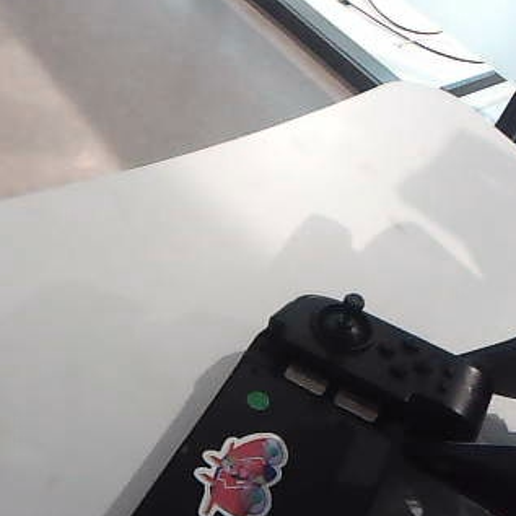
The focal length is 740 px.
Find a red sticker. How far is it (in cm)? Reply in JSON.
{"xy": [240, 472], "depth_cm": 30.4}
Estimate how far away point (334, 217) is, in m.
0.469
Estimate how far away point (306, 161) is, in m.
0.501
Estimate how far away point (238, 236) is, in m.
0.441
